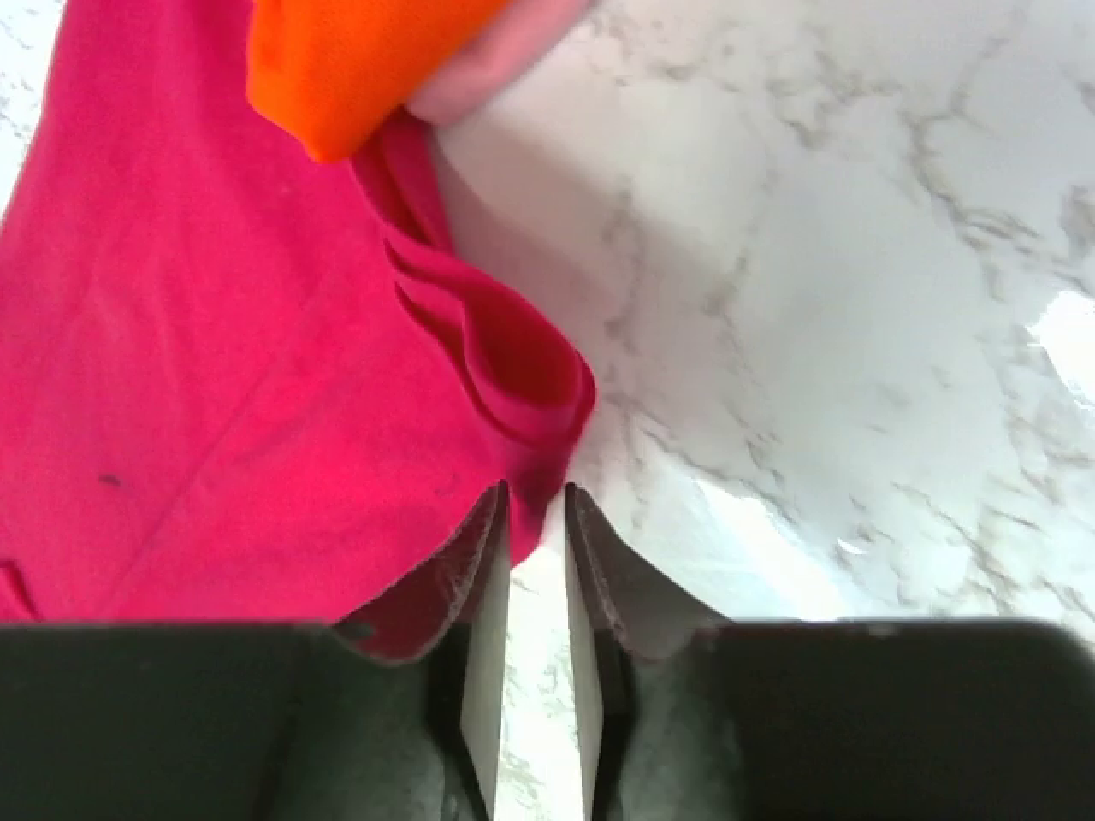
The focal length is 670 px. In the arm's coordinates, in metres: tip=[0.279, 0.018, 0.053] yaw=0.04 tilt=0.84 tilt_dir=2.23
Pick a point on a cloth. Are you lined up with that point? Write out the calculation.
Cloth: pixel (267, 392)
Going straight down, the gripper lands at: (618, 460)
Gap right in the picture ≈ -0.140 m
Gap up in the picture ≈ 0.007 m
Picture right, in the arm's axes = (cos(yaw), sin(yaw)) = (cos(0.04), sin(0.04)) = (0.999, 0.040)
Picture up, in the arm's axes = (-sin(yaw), cos(yaw)) = (-0.040, 0.999)
Move = gap right × picture right + gap up × picture up = -0.140 × (0.999, 0.040) + 0.007 × (-0.040, 0.999) = (-0.140, 0.001) m
Goal = tip + move = (0.279, 0.018) + (-0.140, 0.001) = (0.139, 0.019) m
Length of the move = √((-0.140)² + 0.001²) = 0.140 m
Lined up (within 0.02 m)? 0.140 ≥ 0.02, so no
